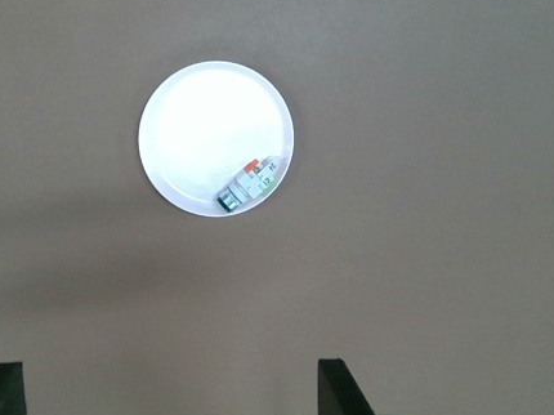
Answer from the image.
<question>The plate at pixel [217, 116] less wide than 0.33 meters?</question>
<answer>yes</answer>
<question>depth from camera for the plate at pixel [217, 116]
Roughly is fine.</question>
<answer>0.60 meters</answer>
